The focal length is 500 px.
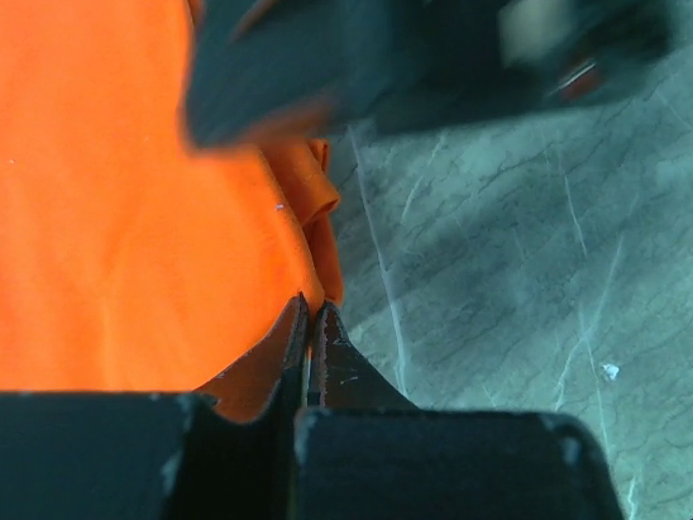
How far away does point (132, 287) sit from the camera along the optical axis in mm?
198

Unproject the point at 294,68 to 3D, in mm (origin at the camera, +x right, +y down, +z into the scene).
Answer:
(-10, -37, 95)

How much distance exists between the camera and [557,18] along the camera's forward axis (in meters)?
0.077

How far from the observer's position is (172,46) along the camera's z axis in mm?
181

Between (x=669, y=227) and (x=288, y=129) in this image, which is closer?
(x=288, y=129)

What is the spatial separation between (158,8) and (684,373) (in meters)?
0.245

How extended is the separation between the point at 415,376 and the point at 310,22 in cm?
15.5

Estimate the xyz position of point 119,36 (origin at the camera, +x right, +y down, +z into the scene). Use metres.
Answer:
(-0.086, -0.084, 0.182)

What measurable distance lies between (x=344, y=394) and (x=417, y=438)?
0.049 meters

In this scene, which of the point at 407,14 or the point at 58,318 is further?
the point at 58,318

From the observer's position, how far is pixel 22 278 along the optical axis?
0.197m

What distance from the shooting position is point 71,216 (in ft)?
0.636

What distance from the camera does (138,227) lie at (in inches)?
7.64

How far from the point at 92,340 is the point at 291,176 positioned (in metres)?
0.108

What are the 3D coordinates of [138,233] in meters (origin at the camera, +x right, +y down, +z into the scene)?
(-0.083, -0.011, 0.194)

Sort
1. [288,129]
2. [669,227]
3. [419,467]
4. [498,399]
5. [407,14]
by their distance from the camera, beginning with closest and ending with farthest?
[419,467]
[407,14]
[288,129]
[669,227]
[498,399]

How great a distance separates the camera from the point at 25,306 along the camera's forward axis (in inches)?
7.82

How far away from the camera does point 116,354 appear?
20.1 centimetres

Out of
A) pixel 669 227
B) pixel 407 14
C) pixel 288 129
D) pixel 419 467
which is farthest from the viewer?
pixel 669 227

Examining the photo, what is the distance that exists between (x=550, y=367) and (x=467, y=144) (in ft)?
0.313

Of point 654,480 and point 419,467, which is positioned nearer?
point 419,467

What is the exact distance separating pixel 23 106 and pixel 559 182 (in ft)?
0.686

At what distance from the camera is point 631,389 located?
199mm
